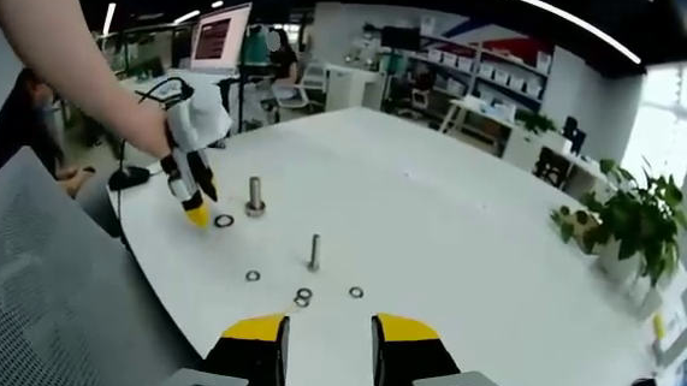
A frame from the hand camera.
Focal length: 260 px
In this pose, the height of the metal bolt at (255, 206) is 6.2cm.
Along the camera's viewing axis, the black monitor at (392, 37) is 328.1cm out.
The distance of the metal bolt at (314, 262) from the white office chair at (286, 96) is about 243.1cm.
